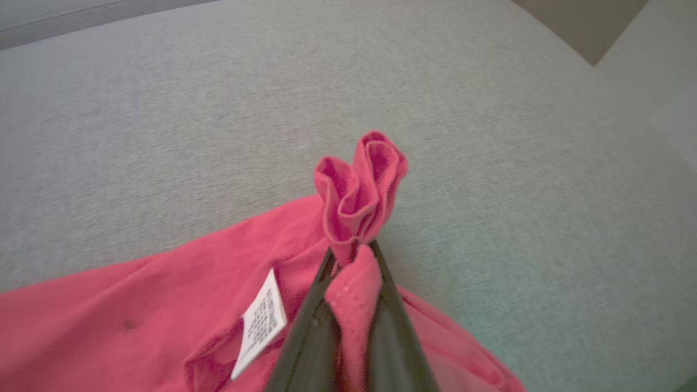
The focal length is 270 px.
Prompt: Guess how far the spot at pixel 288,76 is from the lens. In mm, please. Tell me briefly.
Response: Maybe 231 mm.

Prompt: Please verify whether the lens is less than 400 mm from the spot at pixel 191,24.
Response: yes

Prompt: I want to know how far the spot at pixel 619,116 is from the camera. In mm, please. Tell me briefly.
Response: 224 mm, roughly.

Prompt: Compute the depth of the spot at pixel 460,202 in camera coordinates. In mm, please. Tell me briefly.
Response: Estimated at 177 mm.

